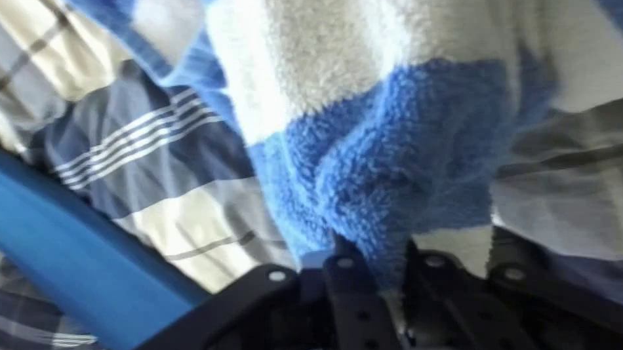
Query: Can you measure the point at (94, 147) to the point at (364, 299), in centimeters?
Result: 52.7
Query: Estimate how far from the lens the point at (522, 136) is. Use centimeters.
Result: 31.9
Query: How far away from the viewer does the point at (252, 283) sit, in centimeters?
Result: 11.6
